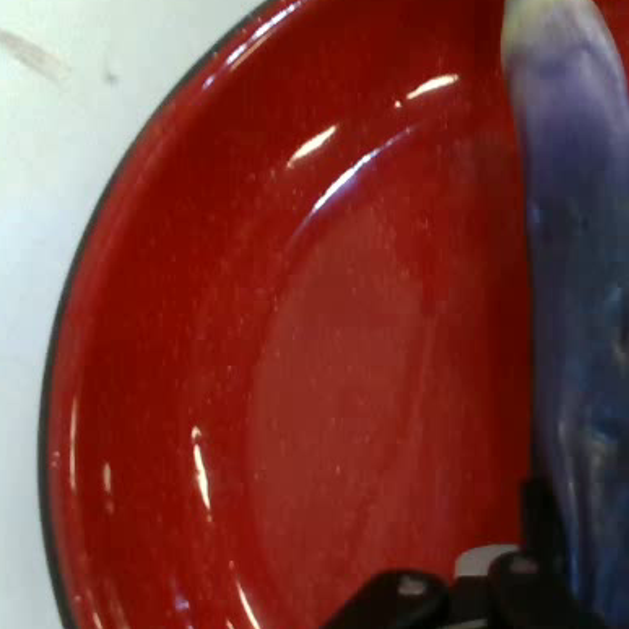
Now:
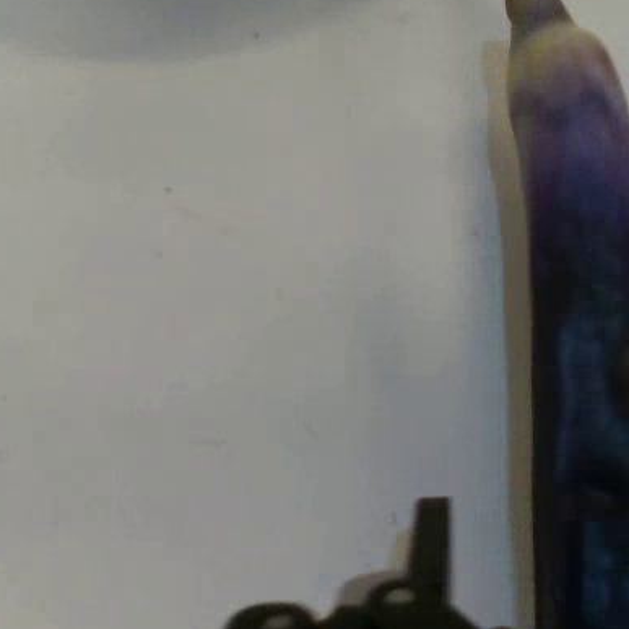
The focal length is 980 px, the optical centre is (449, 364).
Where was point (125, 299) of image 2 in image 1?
out of view
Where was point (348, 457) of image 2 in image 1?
out of view
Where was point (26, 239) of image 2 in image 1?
out of view
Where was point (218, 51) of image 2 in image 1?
out of view
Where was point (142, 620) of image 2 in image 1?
out of view
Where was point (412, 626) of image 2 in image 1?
on the gripper
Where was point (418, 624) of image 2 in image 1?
on the gripper
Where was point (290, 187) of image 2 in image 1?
out of view
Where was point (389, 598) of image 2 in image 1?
on the gripper
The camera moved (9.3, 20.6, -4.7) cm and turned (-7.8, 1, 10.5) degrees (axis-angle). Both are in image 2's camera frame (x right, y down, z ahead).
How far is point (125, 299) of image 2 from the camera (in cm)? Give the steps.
In image 1: out of view, so can't triangulate
Estimated depth ≈ 25.7 cm
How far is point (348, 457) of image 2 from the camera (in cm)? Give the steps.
In image 1: out of view, so can't triangulate
Estimated depth ≈ 24.4 cm
